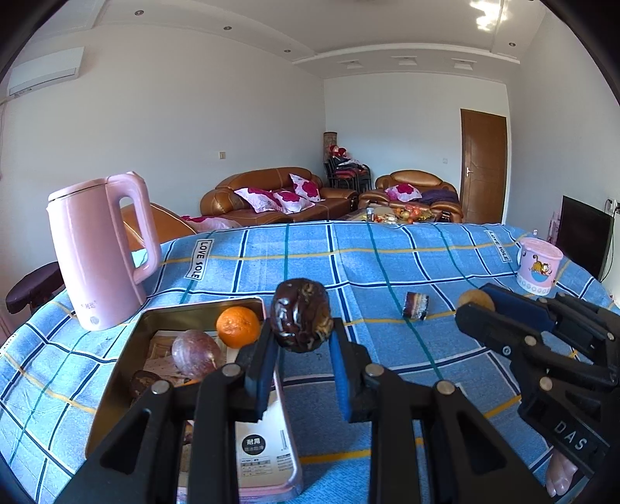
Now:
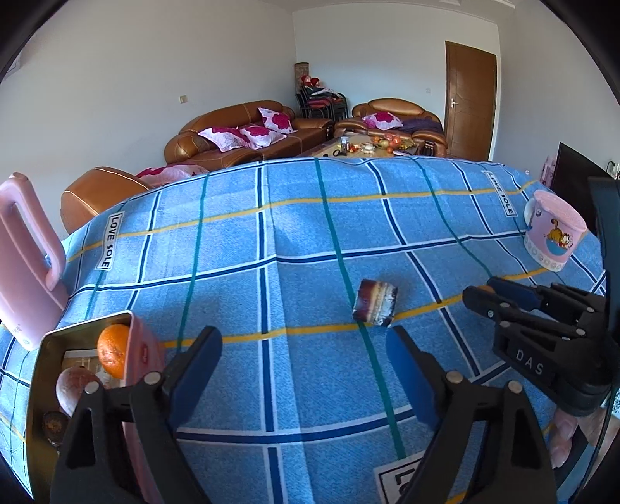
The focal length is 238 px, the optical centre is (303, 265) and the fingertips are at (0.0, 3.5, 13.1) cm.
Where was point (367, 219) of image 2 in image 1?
[404, 264]
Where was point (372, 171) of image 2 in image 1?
[406, 233]
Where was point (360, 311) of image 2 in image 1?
[408, 308]
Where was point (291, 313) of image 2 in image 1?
[364, 312]
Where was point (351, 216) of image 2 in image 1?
[393, 262]
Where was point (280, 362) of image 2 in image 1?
[362, 335]
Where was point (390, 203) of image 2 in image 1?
[418, 255]
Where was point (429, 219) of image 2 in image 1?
[445, 265]
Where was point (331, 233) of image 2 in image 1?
[382, 271]
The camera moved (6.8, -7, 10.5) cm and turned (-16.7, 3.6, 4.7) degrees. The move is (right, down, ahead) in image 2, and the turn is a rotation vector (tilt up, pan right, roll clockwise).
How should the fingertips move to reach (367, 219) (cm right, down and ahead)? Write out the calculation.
Same point in image 1: (404, 264)
Lens distortion: too large to triangulate
Depth by eye ≈ 26.6 cm
Right of the camera ≈ 7.5 cm
Down from the camera ≈ -5.3 cm
From the fingertips = (right, down, depth) - fingertips = (7.5, -5.3, 26.6) - (0.0, 3.5, 13.1) = (7.5, -8.8, 13.5) cm
Between the fingers? no
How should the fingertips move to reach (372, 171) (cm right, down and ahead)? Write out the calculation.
Same point in image 1: (406, 233)
Lens distortion: too large to triangulate
Depth by eye ≈ 29.3 cm
Right of the camera ≈ 9.4 cm
Down from the camera ≈ -12.7 cm
From the fingertips = (right, down, depth) - fingertips = (9.4, -12.7, 29.3) - (0.0, 3.5, 13.1) = (9.4, -16.2, 16.2) cm
Between the fingers? no
